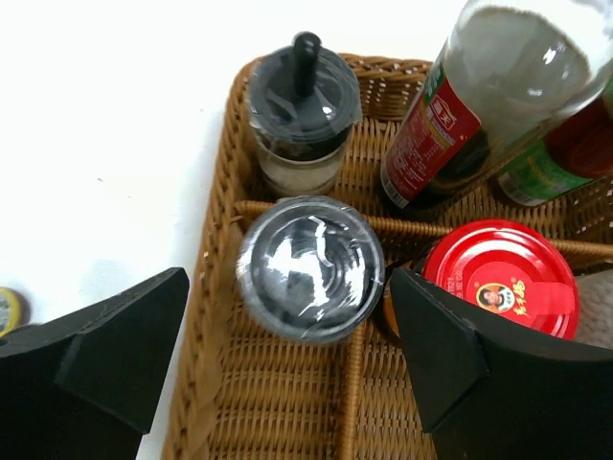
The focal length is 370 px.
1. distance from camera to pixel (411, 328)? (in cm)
As far as I can tell, pixel (411, 328) is 12.4 cm from the camera.
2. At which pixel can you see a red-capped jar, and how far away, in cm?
(500, 278), 15.6 cm
